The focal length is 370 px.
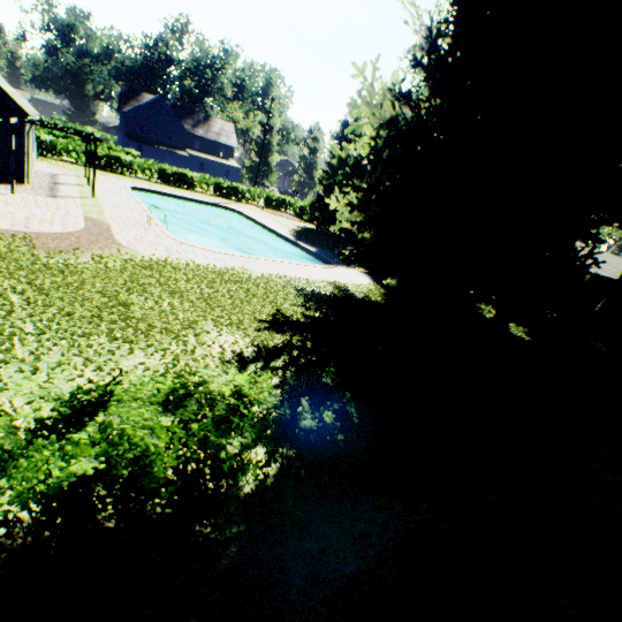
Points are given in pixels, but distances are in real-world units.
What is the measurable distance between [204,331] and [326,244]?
22.5m

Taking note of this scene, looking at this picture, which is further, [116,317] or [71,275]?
[71,275]

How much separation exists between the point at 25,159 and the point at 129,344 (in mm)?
18539

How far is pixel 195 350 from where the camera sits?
812cm

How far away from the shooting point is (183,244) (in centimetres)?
1733

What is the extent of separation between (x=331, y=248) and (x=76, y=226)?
17.9 metres

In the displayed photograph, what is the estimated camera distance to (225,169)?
73.7 m

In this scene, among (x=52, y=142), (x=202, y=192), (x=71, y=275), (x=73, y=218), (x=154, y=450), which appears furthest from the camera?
(x=202, y=192)

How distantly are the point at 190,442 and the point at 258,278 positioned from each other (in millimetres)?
12224

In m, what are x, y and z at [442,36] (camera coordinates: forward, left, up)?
(13.65, -4.61, 9.61)

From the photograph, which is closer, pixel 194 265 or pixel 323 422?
pixel 323 422

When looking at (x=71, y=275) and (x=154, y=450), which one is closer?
(x=154, y=450)

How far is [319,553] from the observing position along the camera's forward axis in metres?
4.34

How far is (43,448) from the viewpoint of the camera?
2.72m

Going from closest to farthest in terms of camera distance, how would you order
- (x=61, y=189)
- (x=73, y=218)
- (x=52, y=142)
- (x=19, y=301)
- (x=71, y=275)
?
(x=19, y=301) < (x=71, y=275) < (x=73, y=218) < (x=61, y=189) < (x=52, y=142)

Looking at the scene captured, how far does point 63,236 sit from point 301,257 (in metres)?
15.6

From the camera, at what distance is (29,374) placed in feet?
19.3

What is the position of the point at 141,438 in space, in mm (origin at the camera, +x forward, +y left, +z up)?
(2978, 1413, -1059)

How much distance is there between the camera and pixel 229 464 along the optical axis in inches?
133

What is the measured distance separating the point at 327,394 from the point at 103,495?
2626 millimetres

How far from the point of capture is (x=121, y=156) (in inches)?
1473

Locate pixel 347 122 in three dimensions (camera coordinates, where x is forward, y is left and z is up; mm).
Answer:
(35250, -3262, 17254)

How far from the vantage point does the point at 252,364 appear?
8359mm
